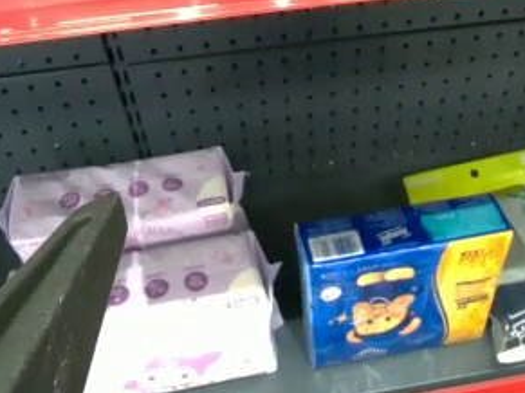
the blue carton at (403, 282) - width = 6.5 inches
